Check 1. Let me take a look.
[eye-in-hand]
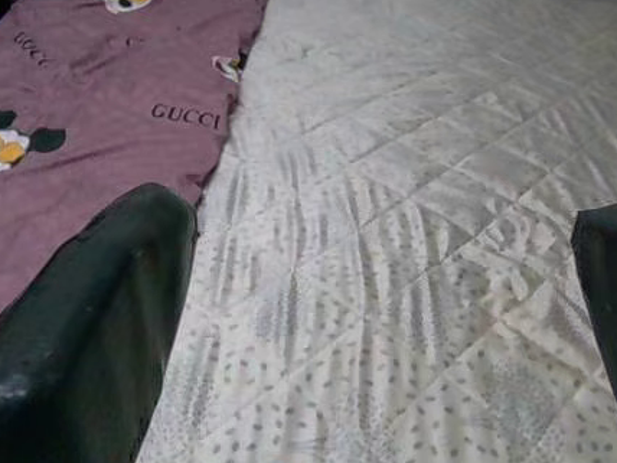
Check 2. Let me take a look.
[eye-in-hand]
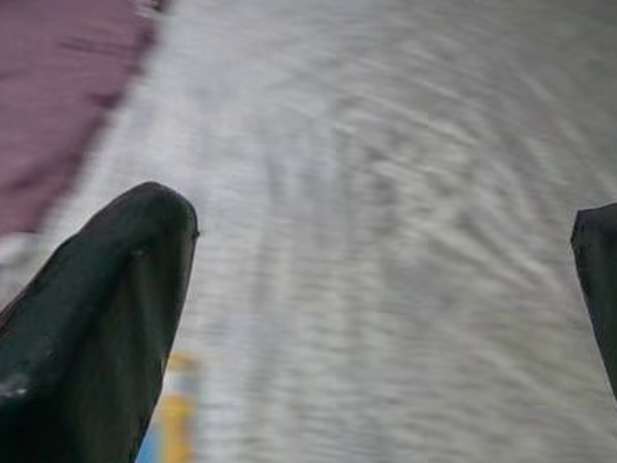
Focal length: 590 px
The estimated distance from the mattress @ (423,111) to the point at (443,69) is 146 mm.
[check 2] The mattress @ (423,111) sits 753 mm from the camera.
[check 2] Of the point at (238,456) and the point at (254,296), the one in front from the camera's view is the point at (238,456).
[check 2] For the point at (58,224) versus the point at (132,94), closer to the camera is the point at (58,224).
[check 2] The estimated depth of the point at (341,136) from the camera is 687 mm.
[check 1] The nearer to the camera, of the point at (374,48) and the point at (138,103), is the point at (138,103).
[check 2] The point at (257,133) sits 675 mm from the camera.
